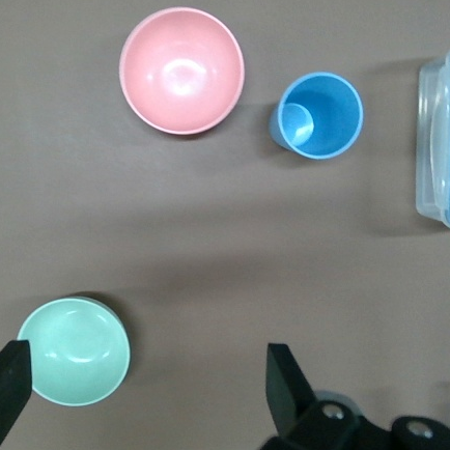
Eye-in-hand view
The bowl located at column 181, row 69 — how wide is it in reality, in centimetres? Roughly is fine. Format: JSON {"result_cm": 14}
